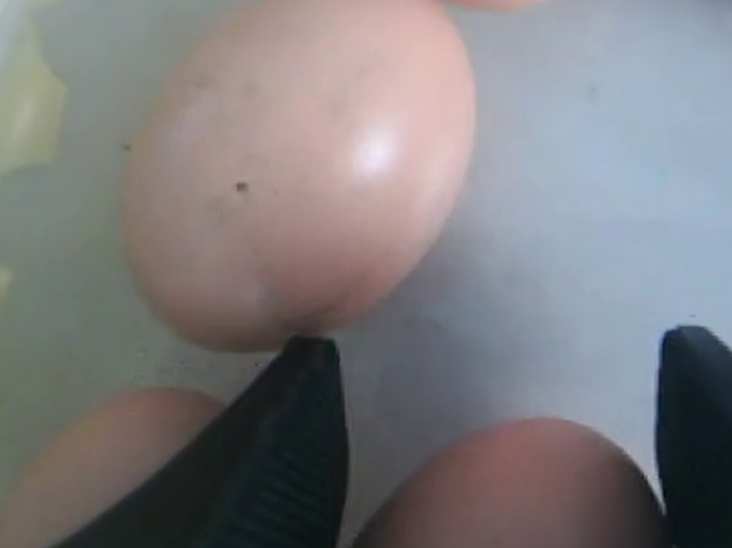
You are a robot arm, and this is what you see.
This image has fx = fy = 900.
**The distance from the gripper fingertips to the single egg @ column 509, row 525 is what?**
2.4 cm

